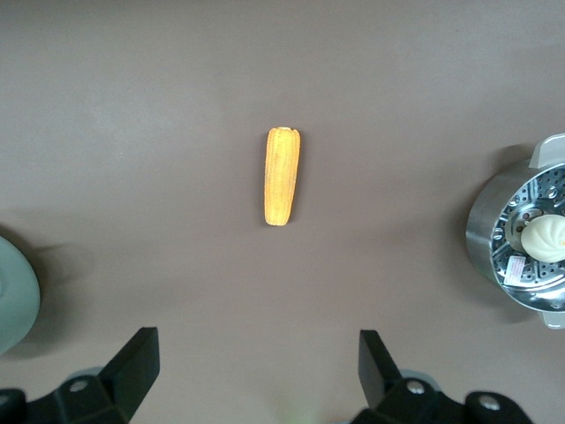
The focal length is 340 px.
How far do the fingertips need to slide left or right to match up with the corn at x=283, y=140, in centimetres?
1.3 cm right.

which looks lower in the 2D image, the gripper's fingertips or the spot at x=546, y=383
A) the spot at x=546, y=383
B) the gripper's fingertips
A

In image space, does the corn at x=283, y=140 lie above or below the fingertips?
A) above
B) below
A

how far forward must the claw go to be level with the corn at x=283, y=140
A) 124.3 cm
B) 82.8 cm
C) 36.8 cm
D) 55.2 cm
C

